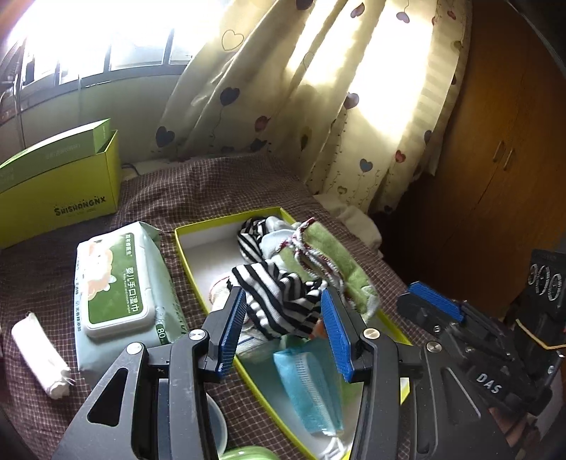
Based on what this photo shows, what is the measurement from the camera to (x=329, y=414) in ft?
0.40

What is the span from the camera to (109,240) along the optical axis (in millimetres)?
150

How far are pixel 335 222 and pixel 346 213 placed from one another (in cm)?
30.1

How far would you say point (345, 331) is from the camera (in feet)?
0.26

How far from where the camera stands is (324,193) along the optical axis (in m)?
0.82

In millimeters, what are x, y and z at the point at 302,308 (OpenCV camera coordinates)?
(15, 50, 148)

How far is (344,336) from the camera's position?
0.08 metres

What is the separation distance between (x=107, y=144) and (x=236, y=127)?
0.986 feet

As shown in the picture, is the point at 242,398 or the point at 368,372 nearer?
the point at 368,372

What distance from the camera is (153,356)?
63 millimetres

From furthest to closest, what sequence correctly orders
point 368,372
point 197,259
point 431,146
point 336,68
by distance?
1. point 431,146
2. point 336,68
3. point 197,259
4. point 368,372

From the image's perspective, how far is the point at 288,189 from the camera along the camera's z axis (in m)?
0.42

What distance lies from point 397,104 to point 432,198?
42.7cm

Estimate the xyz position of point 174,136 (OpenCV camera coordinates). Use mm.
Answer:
(-237, -225, 403)

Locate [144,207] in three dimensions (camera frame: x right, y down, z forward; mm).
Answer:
(-197, -42, 268)

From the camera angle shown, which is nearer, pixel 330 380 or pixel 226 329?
pixel 226 329

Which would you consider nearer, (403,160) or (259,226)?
(259,226)

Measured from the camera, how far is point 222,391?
0.15 meters

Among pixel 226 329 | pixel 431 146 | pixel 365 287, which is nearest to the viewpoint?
pixel 226 329

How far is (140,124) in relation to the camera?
1.186 feet

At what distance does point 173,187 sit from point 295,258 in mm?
222

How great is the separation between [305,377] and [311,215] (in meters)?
0.28

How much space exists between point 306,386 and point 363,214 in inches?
24.67
